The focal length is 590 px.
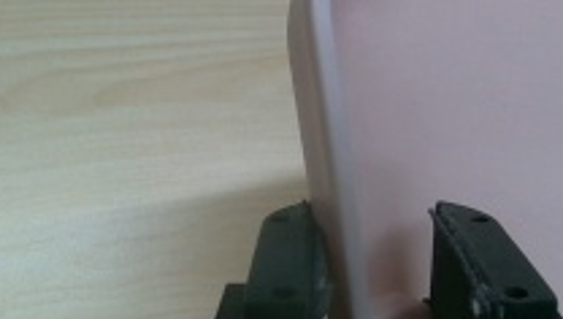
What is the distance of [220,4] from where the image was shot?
261 millimetres

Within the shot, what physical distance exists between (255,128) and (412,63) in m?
0.117

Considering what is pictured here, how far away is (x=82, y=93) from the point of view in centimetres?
23.5

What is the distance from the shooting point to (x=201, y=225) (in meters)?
0.234

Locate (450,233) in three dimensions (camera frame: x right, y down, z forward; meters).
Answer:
(0.028, 0.012, 0.093)

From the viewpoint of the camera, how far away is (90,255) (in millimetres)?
220

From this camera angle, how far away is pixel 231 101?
251mm

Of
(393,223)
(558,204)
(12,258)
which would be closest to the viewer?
(393,223)

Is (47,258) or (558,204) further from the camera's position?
(47,258)

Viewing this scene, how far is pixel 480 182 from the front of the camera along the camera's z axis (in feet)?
0.502

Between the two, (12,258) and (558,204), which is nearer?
(558,204)

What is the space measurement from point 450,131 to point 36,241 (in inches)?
5.99

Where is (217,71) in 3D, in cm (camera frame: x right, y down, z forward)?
(-2.6, -3.6, 25.3)

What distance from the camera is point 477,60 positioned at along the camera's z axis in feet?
0.502

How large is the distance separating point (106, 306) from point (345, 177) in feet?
0.508

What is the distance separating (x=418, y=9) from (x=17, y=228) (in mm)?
159

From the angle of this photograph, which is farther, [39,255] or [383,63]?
[39,255]

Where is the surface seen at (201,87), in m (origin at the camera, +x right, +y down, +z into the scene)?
(-0.032, -0.029, 0.249)

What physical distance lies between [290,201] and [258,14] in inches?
3.29

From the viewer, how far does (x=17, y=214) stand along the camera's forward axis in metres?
0.217

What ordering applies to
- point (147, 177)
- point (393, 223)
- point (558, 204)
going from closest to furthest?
point (393, 223) → point (558, 204) → point (147, 177)

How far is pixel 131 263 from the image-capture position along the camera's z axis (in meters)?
0.223
